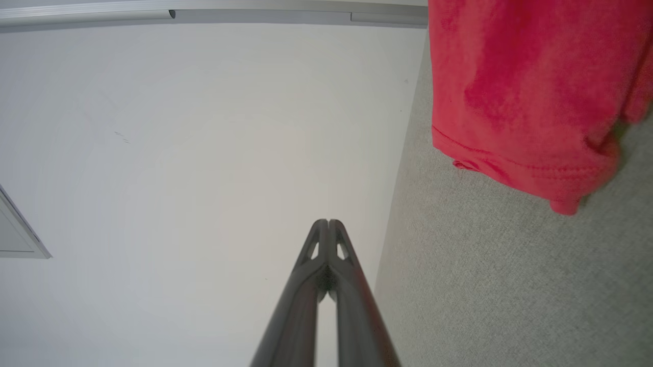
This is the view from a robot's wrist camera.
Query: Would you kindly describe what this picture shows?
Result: A dark two-fingered gripper points towards a grey, speckled surface with a piece of red fabric lying on it, next to a large, plain white area.
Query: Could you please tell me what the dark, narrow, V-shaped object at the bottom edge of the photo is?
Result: It appears to be the pair of gripper fingers belonging to the robot or hand-held device.
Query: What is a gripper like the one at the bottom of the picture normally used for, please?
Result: Grasping and picking up objects
Query: Depth to point [384, 36], please. Give it in centimetres.
Result: That's 52.7 centimeters.
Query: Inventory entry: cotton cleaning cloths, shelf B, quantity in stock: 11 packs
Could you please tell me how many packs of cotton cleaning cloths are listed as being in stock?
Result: The entry lists 11 packs in stock.
